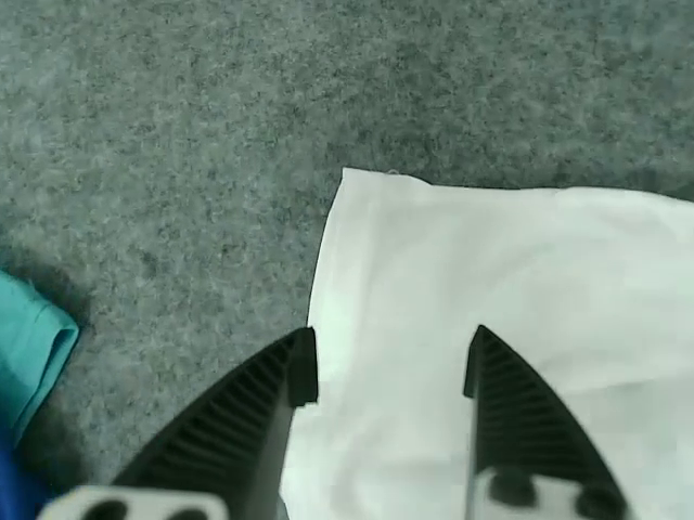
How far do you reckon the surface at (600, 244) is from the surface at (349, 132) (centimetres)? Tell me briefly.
Around 11.6 cm, point to point.

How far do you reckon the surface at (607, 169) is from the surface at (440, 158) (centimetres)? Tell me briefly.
Around 7.2 cm, point to point.

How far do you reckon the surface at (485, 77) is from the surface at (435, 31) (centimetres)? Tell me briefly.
Around 3.1 cm, point to point.

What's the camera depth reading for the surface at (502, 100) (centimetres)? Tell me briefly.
Around 21.8 cm.

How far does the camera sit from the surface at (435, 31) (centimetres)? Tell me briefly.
Maybe 22.1 cm.

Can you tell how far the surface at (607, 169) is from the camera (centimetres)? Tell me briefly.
21.4 cm.

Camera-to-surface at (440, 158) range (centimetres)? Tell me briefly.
The depth is 21.8 cm.

